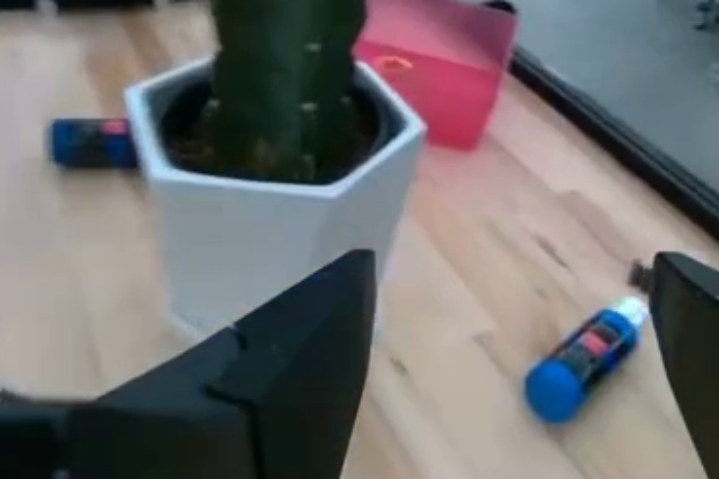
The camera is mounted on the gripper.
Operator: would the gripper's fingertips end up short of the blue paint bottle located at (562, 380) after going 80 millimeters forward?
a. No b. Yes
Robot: b
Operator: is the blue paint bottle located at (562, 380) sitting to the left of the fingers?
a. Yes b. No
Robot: b
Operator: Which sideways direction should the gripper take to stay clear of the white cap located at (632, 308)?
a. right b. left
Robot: b
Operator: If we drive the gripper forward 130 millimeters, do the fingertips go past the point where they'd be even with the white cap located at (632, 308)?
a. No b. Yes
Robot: a
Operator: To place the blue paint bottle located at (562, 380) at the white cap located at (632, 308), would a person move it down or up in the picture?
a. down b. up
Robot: b
